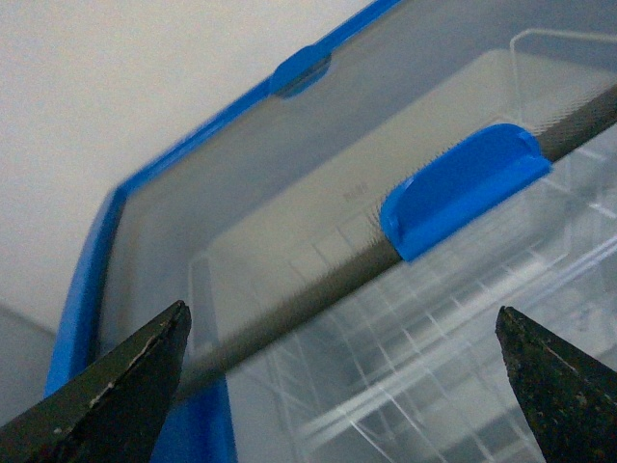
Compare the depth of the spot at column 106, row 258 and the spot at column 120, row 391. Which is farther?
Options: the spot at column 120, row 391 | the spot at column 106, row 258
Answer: the spot at column 106, row 258
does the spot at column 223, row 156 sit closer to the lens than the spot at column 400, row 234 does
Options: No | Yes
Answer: No
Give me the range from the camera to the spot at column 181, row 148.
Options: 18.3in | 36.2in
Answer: 18.3in
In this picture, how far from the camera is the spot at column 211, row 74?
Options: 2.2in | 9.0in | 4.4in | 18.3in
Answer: 18.3in
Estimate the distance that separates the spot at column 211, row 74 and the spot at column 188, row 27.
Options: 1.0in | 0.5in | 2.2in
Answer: 2.2in
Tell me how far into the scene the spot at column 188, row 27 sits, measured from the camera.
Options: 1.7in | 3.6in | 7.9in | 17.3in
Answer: 17.3in
